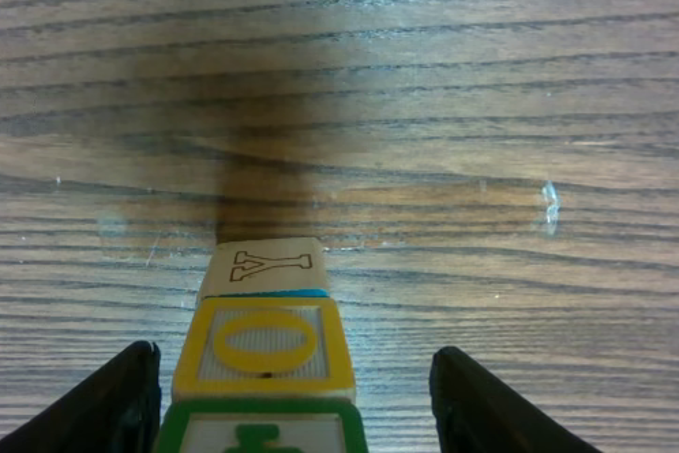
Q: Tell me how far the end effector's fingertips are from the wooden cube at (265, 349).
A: roughly 20mm
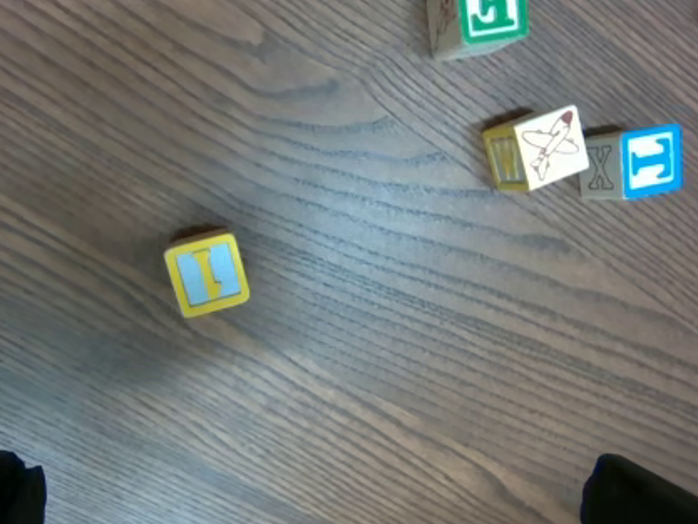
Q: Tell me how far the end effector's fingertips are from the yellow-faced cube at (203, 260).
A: roughly 141mm
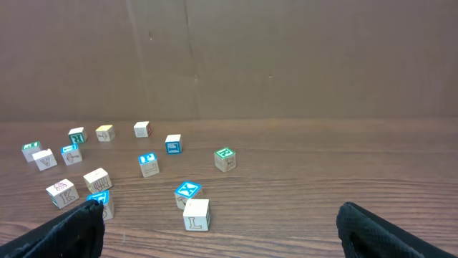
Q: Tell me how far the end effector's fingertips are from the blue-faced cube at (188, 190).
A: roughly 255mm
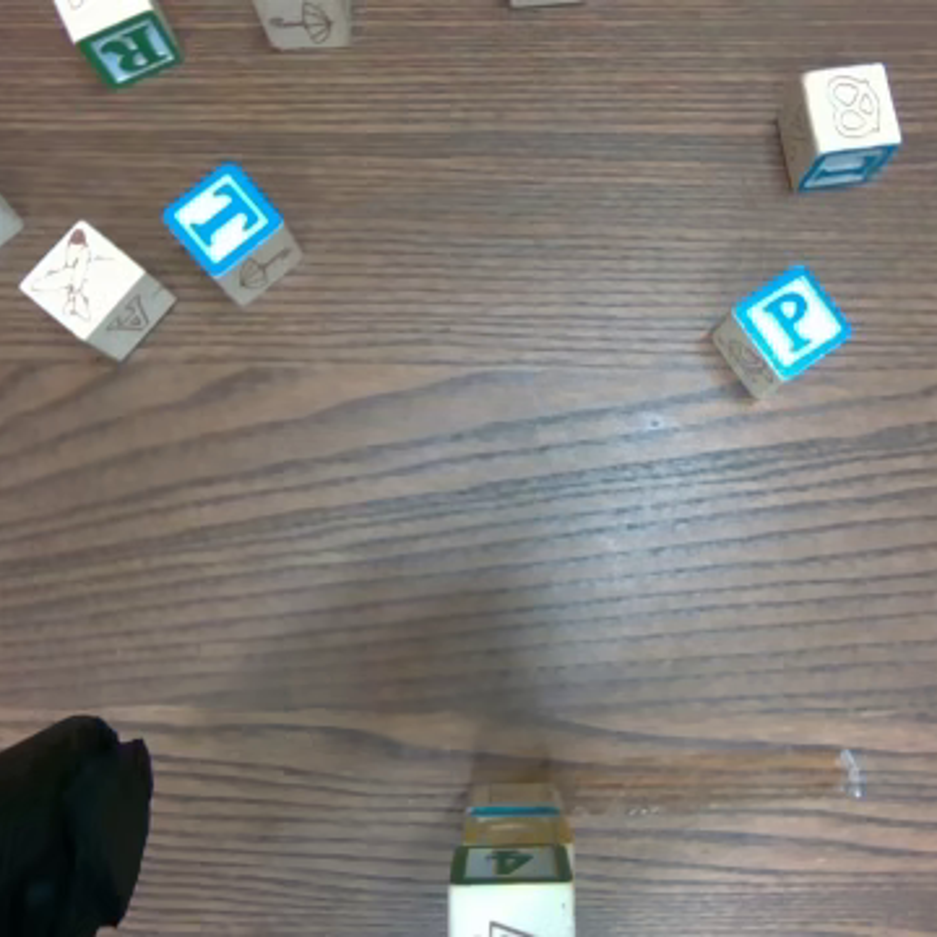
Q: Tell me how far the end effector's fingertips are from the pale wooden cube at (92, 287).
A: roughly 247mm
